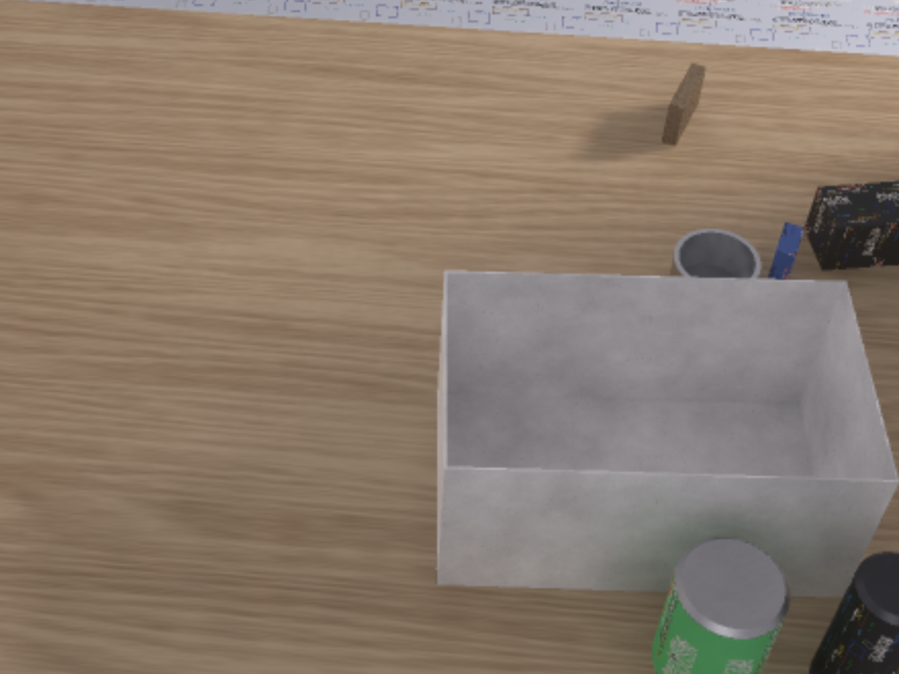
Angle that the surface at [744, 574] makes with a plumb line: 90 deg
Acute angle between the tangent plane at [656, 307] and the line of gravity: 0 deg
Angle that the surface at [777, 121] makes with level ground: 0 deg
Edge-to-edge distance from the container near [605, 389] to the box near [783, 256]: 11.2 cm
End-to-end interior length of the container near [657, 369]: 29.3 cm
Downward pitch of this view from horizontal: 50 deg
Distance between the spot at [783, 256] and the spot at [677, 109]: 20.5 cm
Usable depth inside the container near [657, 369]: 14.8 cm
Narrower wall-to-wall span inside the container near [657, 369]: 17.3 cm
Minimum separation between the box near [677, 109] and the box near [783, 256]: 16.8 cm
